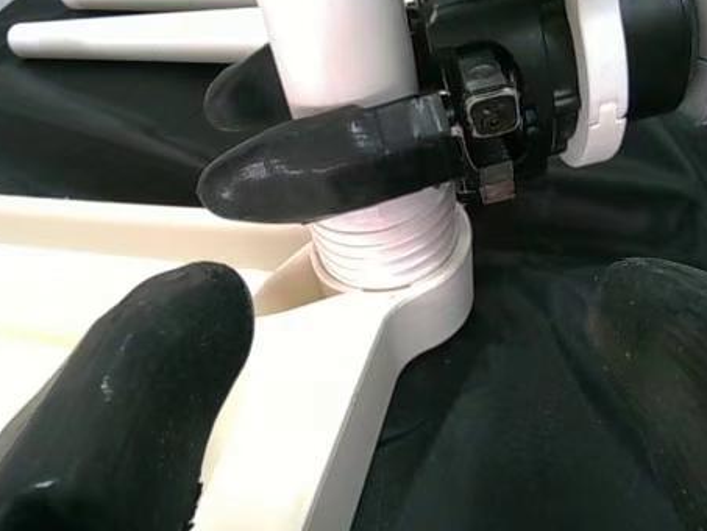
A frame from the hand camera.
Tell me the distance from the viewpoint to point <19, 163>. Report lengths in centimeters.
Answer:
37 cm
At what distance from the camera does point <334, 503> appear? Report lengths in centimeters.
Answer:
18 cm
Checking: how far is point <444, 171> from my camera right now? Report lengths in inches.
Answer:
6 in
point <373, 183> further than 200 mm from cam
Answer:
no
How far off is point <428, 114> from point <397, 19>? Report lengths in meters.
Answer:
0.03 m
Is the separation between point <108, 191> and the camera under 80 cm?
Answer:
yes
